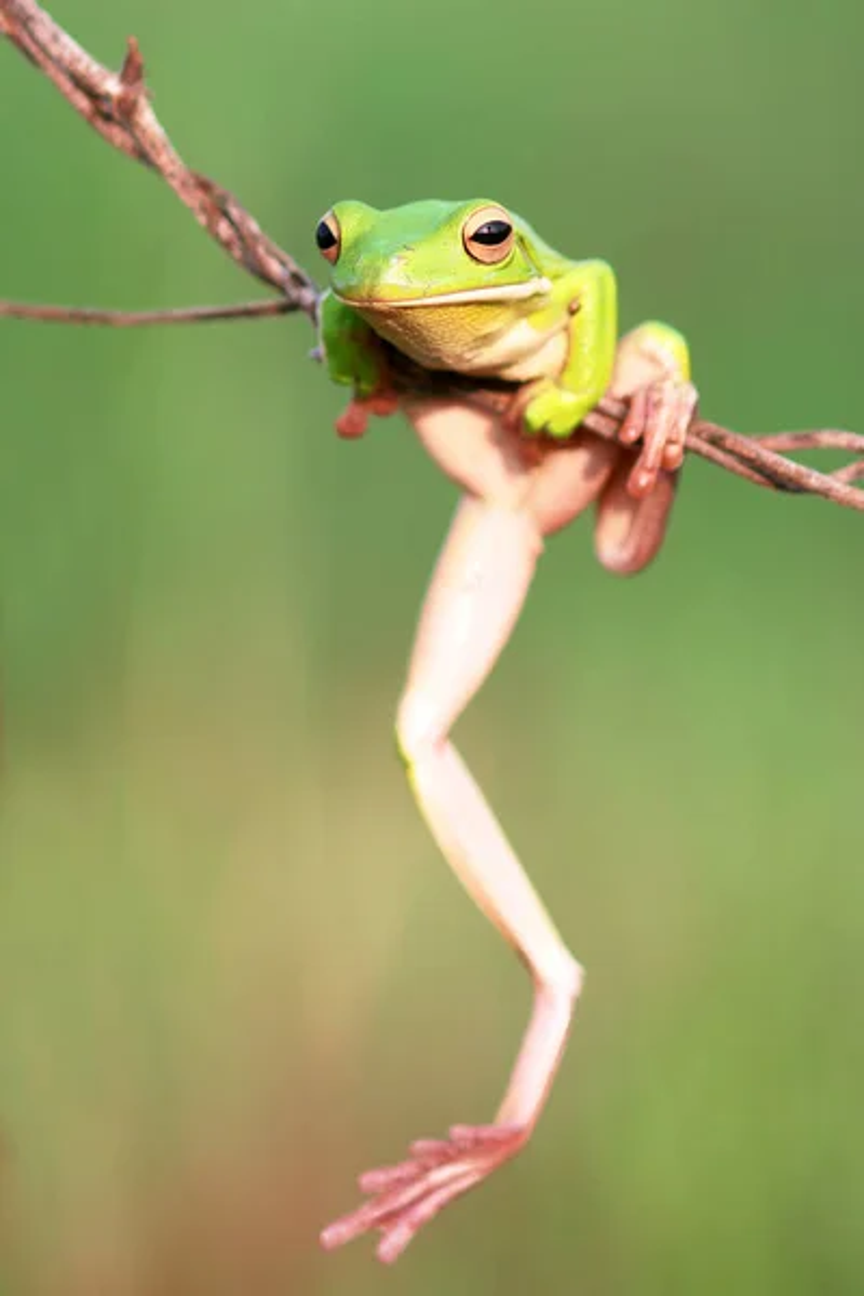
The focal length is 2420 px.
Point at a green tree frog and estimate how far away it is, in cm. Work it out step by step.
Pixel: (497, 554)
Edge pixels: (463, 1193), (497, 208)
Apparent span = sqrt((497 - 463)^2 + (1193 - 208)^2) = 986 px
Actual span ≈ 14.5 cm
Distance from the camera = focal length * actual span / apparent span = 2420 * 14.5 / 986 = 35.6 cm
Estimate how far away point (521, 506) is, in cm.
36.9
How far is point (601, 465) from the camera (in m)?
0.37
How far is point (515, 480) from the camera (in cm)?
36.8
